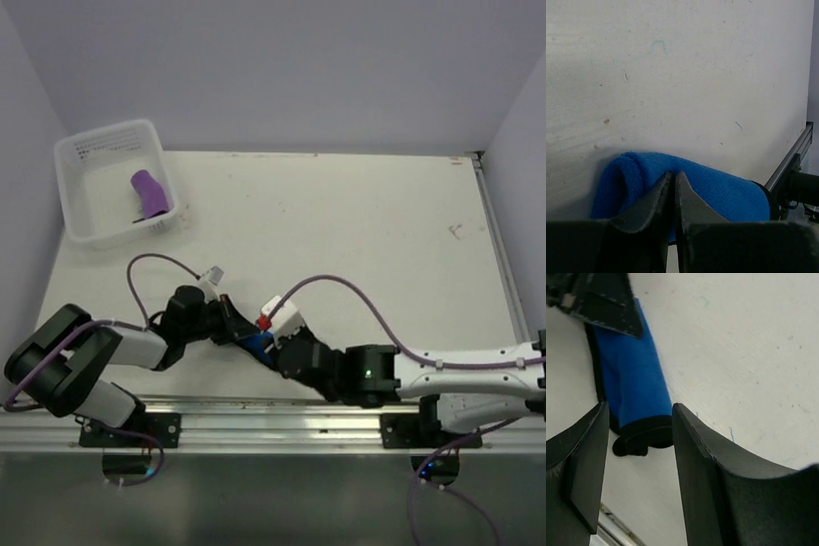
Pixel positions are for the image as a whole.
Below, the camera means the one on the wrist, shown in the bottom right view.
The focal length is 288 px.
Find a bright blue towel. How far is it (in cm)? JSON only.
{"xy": [631, 375], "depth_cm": 25.2}
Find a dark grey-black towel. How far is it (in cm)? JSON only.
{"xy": [641, 439], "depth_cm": 23.0}
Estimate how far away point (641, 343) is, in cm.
26.6
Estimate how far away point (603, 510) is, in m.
0.273
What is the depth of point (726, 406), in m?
0.302
